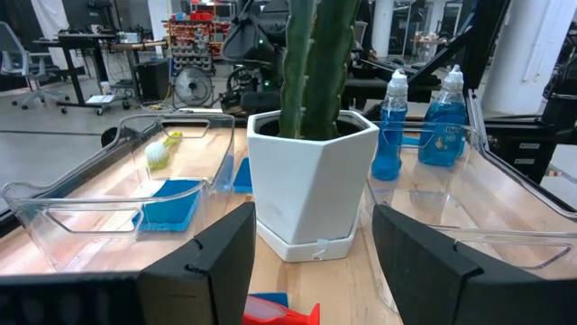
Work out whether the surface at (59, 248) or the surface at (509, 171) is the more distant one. The surface at (509, 171).
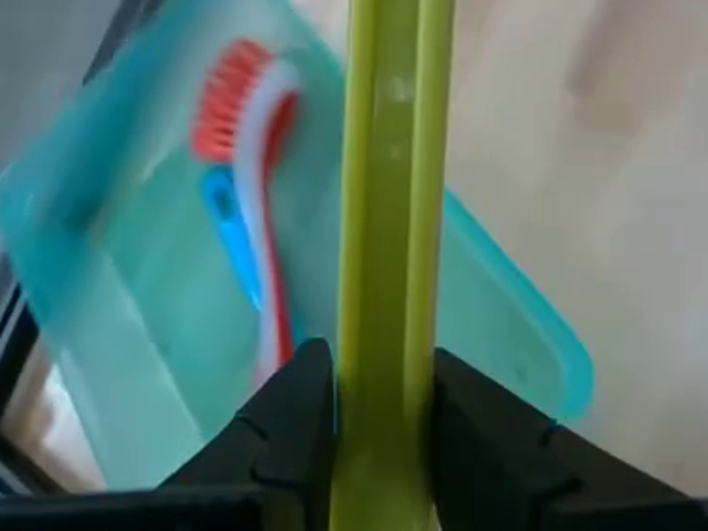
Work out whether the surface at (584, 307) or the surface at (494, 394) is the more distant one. The surface at (584, 307).
